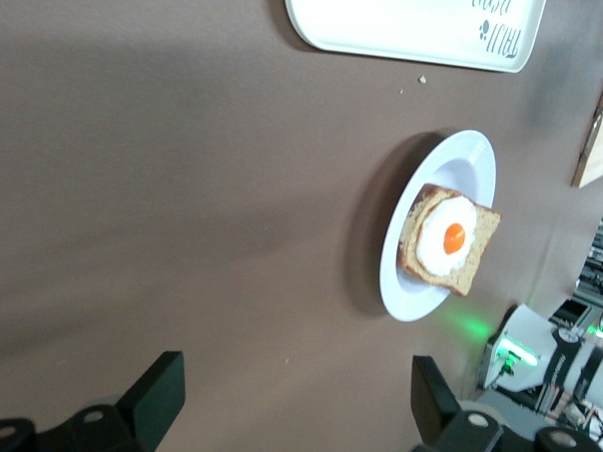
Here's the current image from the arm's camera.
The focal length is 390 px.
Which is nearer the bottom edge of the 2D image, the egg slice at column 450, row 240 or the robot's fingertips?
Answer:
The robot's fingertips are nearer the bottom of the 2D image than the egg slice at column 450, row 240.
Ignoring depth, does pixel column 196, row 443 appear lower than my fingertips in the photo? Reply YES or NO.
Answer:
YES.
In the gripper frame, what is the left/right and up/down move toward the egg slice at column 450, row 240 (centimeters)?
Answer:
Aligning the claw with the egg slice at column 450, row 240 in gripper coordinates takes 14.9 cm to the right and 2.7 cm up.
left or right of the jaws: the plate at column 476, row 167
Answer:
Hmm, right.
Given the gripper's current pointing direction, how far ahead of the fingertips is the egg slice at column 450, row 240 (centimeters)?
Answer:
Still 26.0 cm.
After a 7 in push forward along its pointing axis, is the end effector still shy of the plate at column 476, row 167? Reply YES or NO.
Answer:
YES.
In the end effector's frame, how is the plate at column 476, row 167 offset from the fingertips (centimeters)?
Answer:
Measured from the fingertips in the gripper's frame, the plate at column 476, row 167 lies 18.3 cm to the right, 10.9 cm up and 28.1 cm forward.
